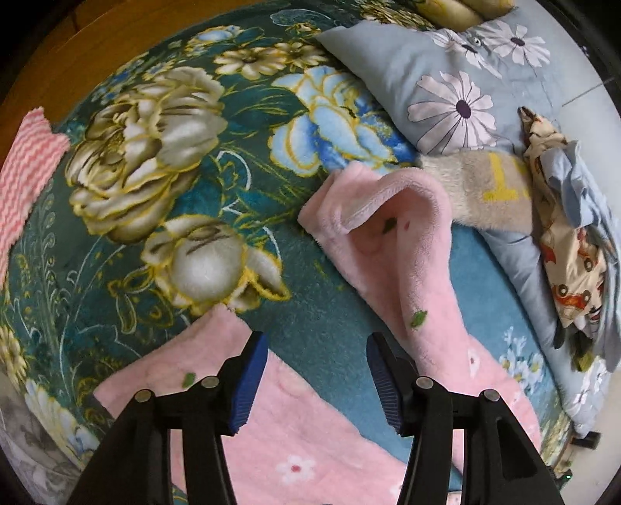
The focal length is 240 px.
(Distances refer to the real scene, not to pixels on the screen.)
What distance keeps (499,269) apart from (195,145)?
39.9cm

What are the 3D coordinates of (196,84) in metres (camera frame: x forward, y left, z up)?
(0.194, 0.141, 0.218)

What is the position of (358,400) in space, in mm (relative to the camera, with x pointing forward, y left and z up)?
(195, -41, -123)

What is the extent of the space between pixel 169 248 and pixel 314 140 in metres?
0.18

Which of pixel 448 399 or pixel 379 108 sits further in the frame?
pixel 379 108

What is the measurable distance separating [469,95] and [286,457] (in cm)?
45.5

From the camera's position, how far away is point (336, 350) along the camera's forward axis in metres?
0.20

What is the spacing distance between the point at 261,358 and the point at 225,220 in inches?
5.29

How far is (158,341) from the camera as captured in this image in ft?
0.56

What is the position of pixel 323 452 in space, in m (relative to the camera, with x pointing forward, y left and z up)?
(0.166, -0.008, -0.163)

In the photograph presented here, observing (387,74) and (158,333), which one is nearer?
(158,333)

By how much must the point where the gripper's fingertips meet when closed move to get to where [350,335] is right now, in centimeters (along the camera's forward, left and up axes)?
(7.5, -3.2, -2.5)

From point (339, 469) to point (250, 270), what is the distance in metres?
0.20

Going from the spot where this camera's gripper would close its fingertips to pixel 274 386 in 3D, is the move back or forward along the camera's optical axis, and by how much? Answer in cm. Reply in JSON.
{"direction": "forward", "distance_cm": 4.5}

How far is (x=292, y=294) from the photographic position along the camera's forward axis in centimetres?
20.2

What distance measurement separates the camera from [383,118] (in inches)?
9.94

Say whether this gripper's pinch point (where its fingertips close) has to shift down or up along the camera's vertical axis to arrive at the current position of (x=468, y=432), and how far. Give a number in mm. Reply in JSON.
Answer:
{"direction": "down", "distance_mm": 24}

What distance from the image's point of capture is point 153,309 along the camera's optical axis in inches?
6.75

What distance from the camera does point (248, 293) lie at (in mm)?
194

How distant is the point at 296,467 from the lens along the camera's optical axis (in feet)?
0.52

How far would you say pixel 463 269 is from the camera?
246 millimetres

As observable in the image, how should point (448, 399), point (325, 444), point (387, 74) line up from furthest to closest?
1. point (387, 74)
2. point (325, 444)
3. point (448, 399)

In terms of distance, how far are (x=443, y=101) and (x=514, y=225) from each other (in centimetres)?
17.5

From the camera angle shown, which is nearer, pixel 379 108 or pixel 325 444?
pixel 325 444

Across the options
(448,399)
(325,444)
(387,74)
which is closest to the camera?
(448,399)

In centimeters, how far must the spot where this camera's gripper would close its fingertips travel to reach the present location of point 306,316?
7.1

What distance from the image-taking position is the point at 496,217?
217 millimetres
